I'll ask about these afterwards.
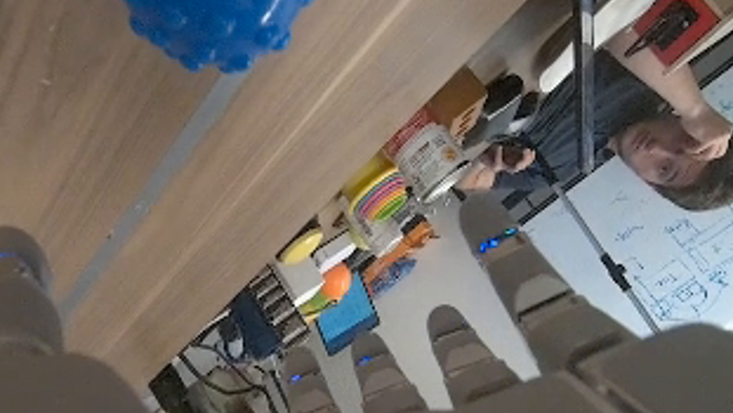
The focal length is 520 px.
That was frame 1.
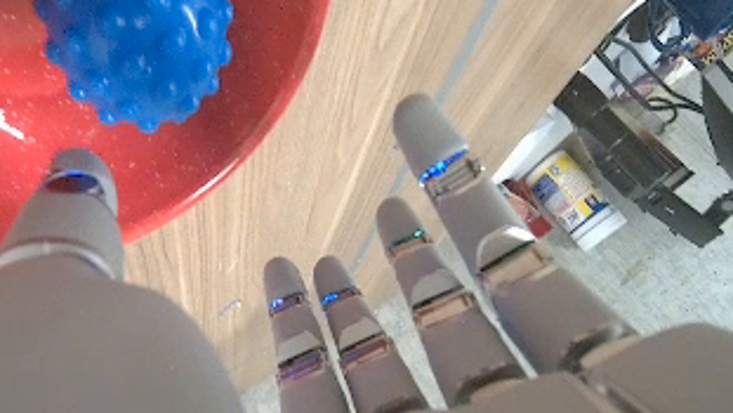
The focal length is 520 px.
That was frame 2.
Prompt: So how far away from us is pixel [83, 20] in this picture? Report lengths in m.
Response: ~0.13 m

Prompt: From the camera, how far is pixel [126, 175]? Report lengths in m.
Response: ~0.22 m

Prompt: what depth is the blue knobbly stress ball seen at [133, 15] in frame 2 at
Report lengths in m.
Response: ~0.13 m

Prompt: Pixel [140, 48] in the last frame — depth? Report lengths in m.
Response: ~0.14 m

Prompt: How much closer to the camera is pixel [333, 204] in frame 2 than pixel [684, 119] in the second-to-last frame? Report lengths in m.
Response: 0.93 m

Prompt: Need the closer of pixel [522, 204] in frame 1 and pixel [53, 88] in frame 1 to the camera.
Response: pixel [53, 88] in frame 1

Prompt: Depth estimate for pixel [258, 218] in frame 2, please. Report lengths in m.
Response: ~0.42 m

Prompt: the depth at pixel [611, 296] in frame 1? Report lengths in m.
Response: ~1.86 m

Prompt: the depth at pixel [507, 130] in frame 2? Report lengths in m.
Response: ~0.70 m

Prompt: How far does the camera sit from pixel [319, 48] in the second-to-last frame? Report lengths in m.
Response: ~0.30 m

